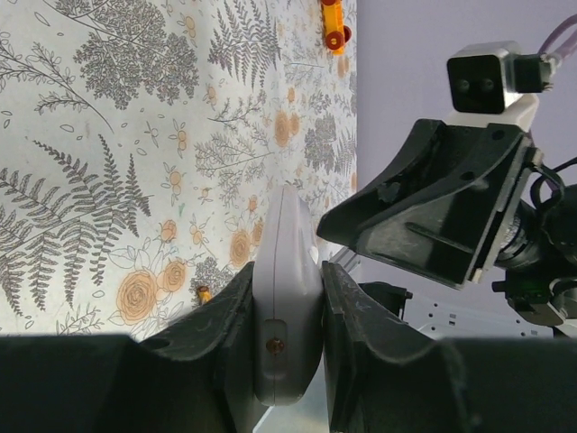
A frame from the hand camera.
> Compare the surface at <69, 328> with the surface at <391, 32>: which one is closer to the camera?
Should be the surface at <69, 328>.
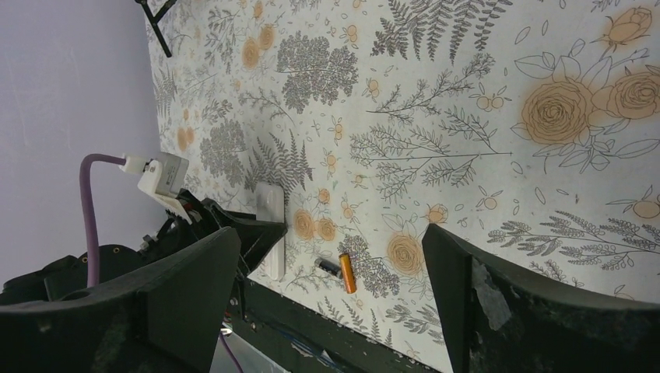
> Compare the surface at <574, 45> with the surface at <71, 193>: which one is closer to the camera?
Should be the surface at <574, 45>.
